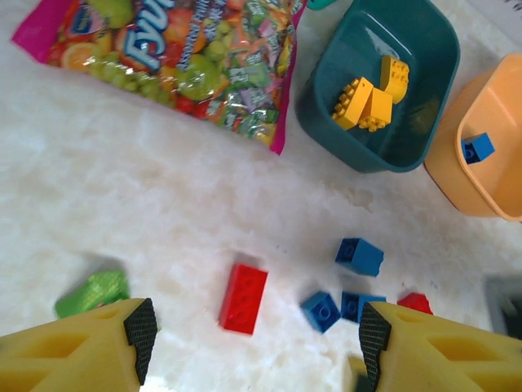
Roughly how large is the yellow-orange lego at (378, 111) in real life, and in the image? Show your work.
Real span ≈ 4.9 cm
Edges: (370, 130), (387, 93)
Span in the image = √((387 − 370)² + (130 − 93)²) = 41 px
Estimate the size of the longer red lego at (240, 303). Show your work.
Real span ≈ 6.2 cm
Edges: (234, 330), (250, 267)
Span in the image = √((250 − 234)² + (330 − 267)²) = 65 px
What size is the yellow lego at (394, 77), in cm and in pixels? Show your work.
Real span ≈ 5.3 cm
Edges: (393, 97), (396, 58)
Span in the image = √((396 − 393)² + (97 − 58)²) = 39 px
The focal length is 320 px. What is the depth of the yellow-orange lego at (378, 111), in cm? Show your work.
Depth = focal length × real span / span in the image = 320 × 4.9 / 41 = 38.2 cm
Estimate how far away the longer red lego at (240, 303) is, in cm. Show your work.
Depth = focal length × real span / span in the image = 320 × 6.2 / 65 = 30.5 cm
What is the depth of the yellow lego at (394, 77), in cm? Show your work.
Depth = focal length × real span / span in the image = 320 × 5.3 / 39 = 43.5 cm
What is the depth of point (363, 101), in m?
0.39
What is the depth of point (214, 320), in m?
0.32
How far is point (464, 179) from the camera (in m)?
0.41
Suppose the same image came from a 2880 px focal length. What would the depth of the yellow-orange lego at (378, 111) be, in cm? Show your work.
Depth = focal length × real span / span in the image = 2880 × 4.9 / 41 = 344.2 cm
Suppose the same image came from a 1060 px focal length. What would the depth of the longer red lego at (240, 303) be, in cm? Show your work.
Depth = focal length × real span / span in the image = 1060 × 6.2 / 65 = 101.1 cm
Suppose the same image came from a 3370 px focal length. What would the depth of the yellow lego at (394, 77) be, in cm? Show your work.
Depth = focal length × real span / span in the image = 3370 × 5.3 / 39 = 458.0 cm
